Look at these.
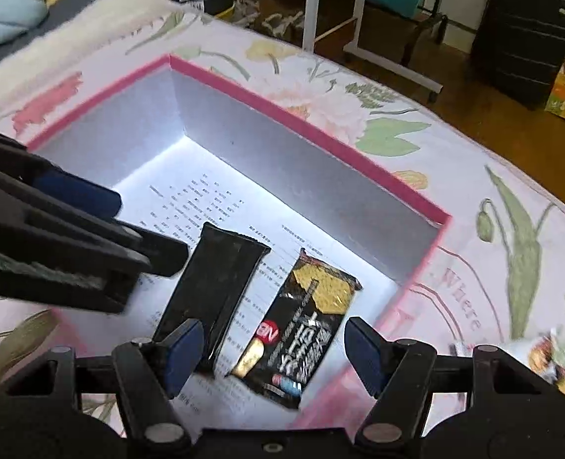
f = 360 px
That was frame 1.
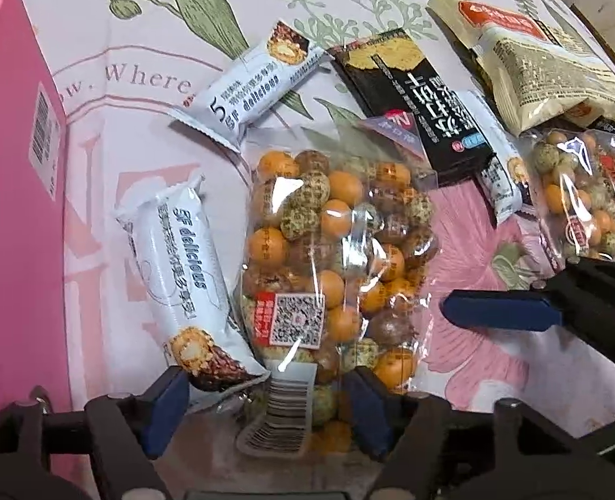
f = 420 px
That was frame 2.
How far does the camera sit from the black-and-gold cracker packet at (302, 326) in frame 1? ~27.7 cm
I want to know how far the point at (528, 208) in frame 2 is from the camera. ~23.4 cm
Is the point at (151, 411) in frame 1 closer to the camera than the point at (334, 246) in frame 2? yes
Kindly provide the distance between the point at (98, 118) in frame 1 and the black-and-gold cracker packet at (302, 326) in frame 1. ~25.1 cm
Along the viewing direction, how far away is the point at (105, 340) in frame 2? ~17.0 cm
